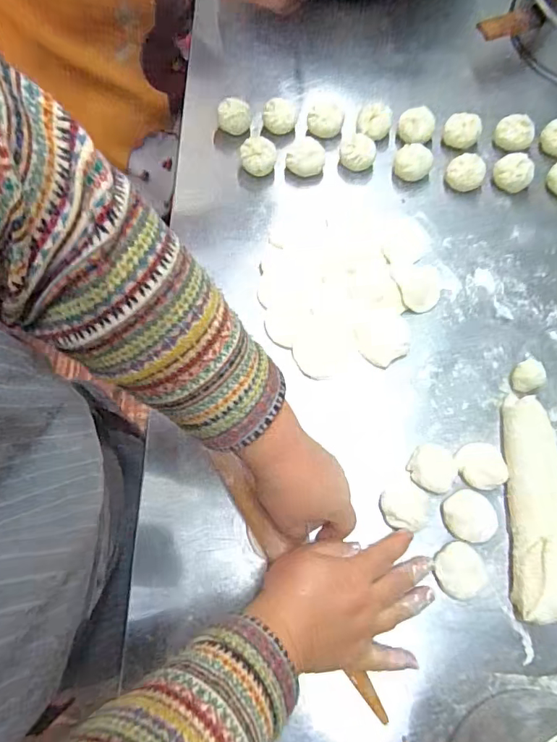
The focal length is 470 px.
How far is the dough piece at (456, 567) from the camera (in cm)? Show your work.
Edges: (460, 541), (460, 600)
True size ≈ 5.1 cm
Size in pixels = 600 - 541 = 59 px
Depth = focal length × true size / size in pixels = 470 × 5.1 / 59 = 40.6 cm
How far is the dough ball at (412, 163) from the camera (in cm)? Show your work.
Edges: (392, 163), (432, 163)
True size ≈ 4.6 cm
Size in pixels = 432 - 392 = 40 px
Depth = focal length × true size / size in pixels = 470 × 4.6 / 40 = 54.0 cm
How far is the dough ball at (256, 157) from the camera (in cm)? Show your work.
Edges: (258, 135), (258, 178)
True size ≈ 4.9 cm
Size in pixels = 178 - 135 = 43 px
Depth = focal length × true size / size in pixels = 470 × 4.9 / 43 = 53.6 cm
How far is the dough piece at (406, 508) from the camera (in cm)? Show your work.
Edges: (379, 507), (428, 507)
True size ≈ 4.5 cm
Size in pixels = 428 - 379 = 49 px
Depth = focal length × true size / size in pixels = 470 × 4.5 / 49 = 43.2 cm
